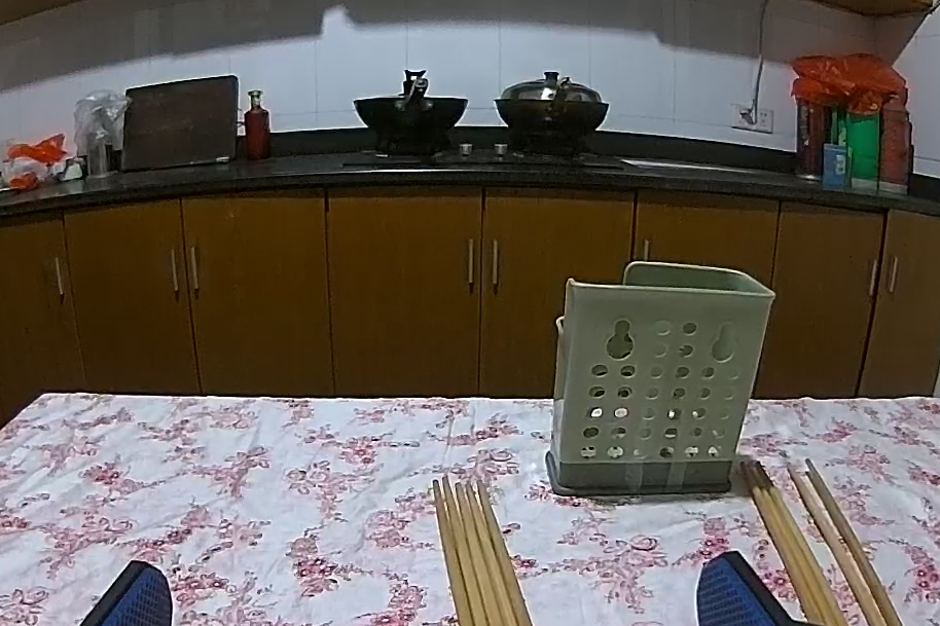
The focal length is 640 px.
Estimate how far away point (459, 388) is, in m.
1.664
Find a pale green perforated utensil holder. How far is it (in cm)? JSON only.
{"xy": [656, 356], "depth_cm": 37.0}
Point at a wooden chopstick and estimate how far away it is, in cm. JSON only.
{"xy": [857, 550], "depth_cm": 32.8}
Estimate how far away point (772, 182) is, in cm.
148.5
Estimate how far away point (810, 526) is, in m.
0.361
